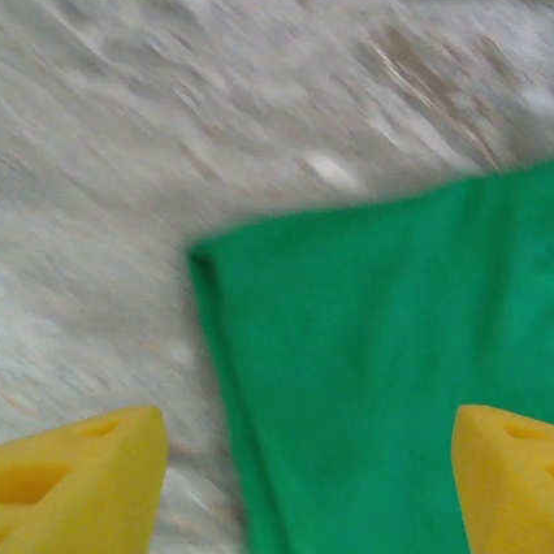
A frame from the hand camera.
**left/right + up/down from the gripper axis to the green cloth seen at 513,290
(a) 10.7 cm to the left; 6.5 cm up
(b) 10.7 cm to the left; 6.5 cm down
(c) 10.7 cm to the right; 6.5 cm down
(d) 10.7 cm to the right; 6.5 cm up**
(c) 10.7 cm to the right; 6.5 cm down

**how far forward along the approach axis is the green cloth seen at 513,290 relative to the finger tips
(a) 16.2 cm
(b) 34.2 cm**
(a) 16.2 cm

